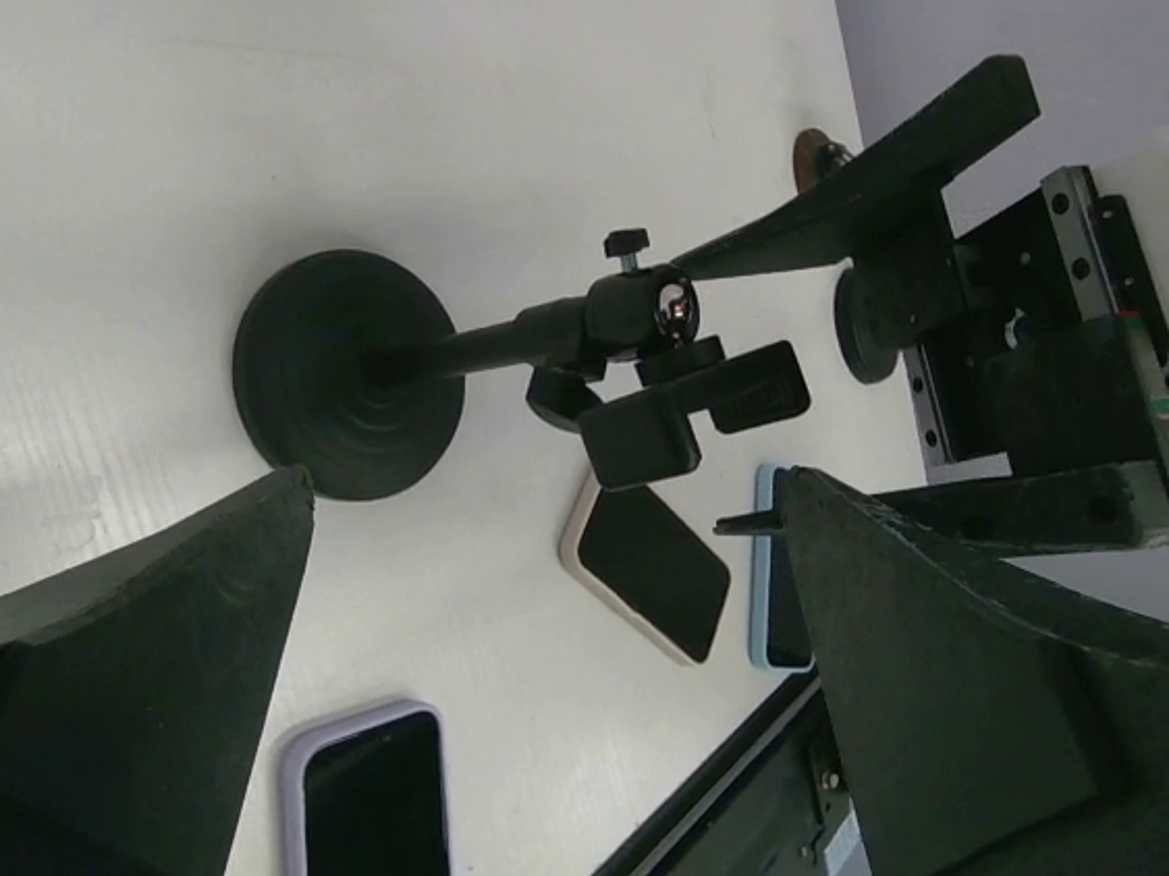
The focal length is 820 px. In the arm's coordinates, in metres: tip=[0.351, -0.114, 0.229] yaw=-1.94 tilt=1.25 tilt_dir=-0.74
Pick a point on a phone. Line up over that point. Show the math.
Phone: pixel (364, 777)
Going straight down, the gripper lands at: (115, 518)
Error right in the image ~ 0.106 m
Error up in the image ~ -0.105 m
Image right, in the arm's axes = (cos(yaw), sin(yaw)) = (cos(-1.94), sin(-1.94)) = (-0.361, -0.933)
Image up, in the arm's axes = (-sin(yaw), cos(yaw)) = (0.933, -0.361)
Move = error right * image right + error up * image up = 0.106 * (-0.361, -0.933) + (-0.105) * (0.933, -0.361) = (-0.136, -0.061) m
Target = tip + move = (0.351, -0.114) + (-0.136, -0.061) = (0.215, -0.175) m
Distance to move = sqrt((-0.136)**2 + (-0.061)**2) = 0.149 m
Lined up before the move (within 0.02 m)? 0.149 >= 0.02, so no
